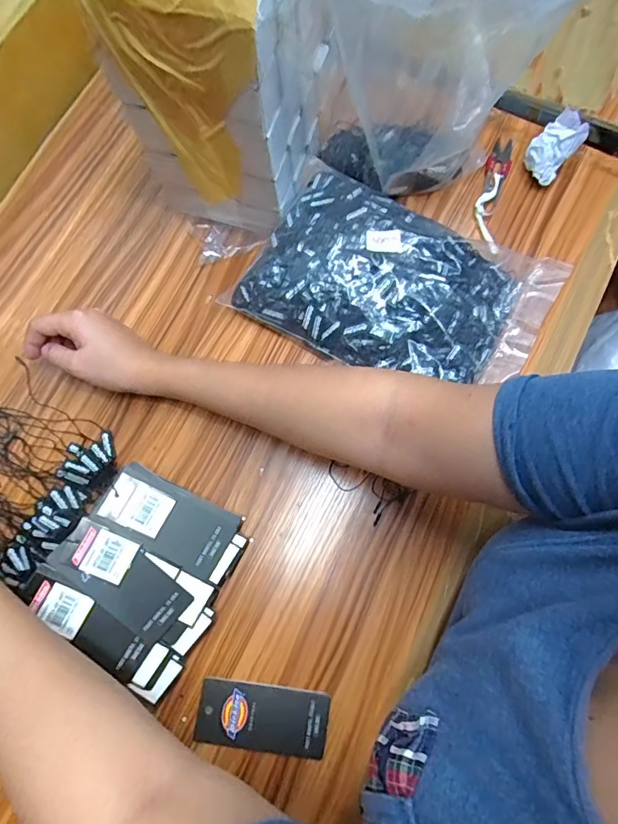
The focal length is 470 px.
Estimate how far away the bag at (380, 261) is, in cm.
44.6
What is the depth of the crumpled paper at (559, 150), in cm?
48.4
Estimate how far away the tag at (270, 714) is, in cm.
39.3
